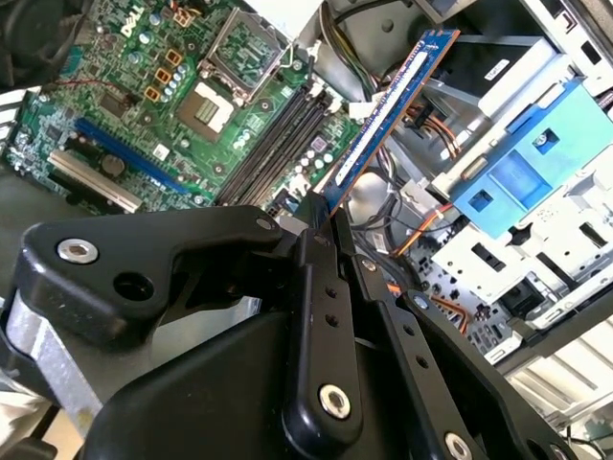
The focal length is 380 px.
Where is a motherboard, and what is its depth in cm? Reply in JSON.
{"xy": [182, 105], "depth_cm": 33.1}
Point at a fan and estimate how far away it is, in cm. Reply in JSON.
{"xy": [39, 29], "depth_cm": 22.4}
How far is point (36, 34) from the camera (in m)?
0.23
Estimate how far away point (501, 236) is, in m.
0.23
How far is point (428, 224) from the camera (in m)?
0.33
